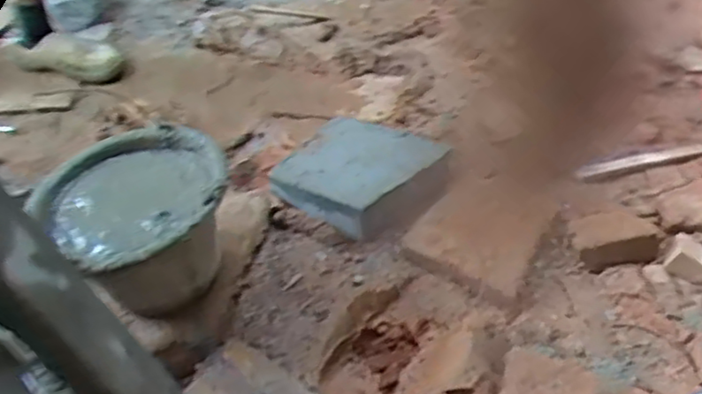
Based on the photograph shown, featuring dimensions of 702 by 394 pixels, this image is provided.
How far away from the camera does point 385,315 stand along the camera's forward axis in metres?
0.924

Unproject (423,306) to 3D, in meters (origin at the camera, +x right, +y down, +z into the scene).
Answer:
(0.104, 0.156, 0.927)

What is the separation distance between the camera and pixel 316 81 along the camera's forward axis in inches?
56.77

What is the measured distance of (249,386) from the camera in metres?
0.824

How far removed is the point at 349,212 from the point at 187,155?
26.5 centimetres

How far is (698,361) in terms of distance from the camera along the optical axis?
0.812 metres

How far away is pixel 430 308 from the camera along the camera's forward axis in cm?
92.3

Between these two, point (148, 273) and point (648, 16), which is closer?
point (148, 273)

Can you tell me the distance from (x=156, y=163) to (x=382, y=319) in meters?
0.384

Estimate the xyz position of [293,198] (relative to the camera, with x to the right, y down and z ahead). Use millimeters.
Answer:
(-93, 2, 1051)

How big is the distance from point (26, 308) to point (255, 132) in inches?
35.20

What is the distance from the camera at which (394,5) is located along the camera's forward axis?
1.760 meters

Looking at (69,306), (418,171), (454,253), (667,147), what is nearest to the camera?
(69,306)

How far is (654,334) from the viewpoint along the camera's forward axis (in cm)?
85.3

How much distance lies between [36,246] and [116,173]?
0.417 metres

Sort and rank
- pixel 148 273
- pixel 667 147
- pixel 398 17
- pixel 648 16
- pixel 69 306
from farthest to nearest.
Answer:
pixel 398 17
pixel 648 16
pixel 667 147
pixel 148 273
pixel 69 306

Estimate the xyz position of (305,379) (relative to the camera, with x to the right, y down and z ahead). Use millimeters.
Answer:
(-57, 230, 821)

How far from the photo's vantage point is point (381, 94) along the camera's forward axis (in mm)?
1384

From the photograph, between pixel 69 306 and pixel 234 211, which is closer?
pixel 69 306

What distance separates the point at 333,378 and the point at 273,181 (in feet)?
1.149

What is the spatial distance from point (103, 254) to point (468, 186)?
553 mm

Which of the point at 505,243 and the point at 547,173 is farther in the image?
the point at 547,173

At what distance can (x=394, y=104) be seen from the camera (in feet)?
4.391
